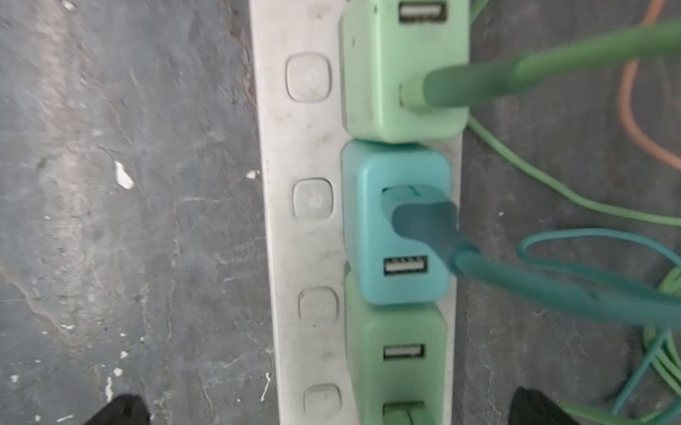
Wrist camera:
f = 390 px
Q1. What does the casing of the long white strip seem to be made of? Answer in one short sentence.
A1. It seems to be made of plastic.

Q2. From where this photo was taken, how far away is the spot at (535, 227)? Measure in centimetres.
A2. I'd say 20.0 centimeters.

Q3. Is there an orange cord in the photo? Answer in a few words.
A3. Yes, at the upper right.

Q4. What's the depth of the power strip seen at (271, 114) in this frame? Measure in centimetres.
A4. Its depth is about 13.7 centimeters.

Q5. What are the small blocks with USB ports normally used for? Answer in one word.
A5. Charging

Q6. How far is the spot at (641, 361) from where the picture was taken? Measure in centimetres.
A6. The spot at (641, 361) sits about 23.0 centimeters away.

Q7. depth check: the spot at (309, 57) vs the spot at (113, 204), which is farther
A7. The farther one is the spot at (113, 204).

